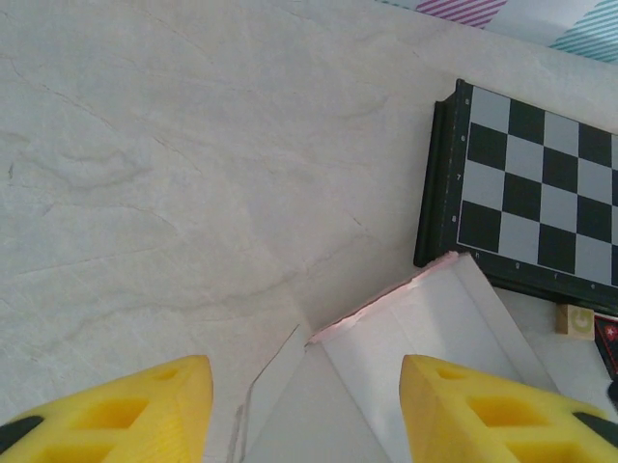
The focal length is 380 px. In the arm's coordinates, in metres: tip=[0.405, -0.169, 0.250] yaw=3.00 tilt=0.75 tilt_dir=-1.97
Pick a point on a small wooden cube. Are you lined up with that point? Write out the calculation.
Small wooden cube: at (576, 318)
Spot straight below the gripper: (238, 348)
Error right in the picture: about 0.319 m
Error up in the picture: about 0.024 m
Picture right, in the arm's axes = (cos(yaw), sin(yaw)) = (cos(3.00), sin(3.00)) = (-0.990, 0.141)
Picture up, in the arm's axes = (-sin(yaw), cos(yaw)) = (-0.141, -0.990)
Move = error right * picture right + error up * picture up = 0.319 * (-0.990, 0.141) + 0.024 * (-0.141, -0.990) = (-0.319, 0.021) m
Target = tip + move = (0.405, -0.169) + (-0.319, 0.021) = (0.086, -0.148) m
Length of the move = sqrt((-0.319)^2 + 0.021^2) = 0.320 m
Lined up (within 0.02 m)? 0.320 >= 0.02, so no
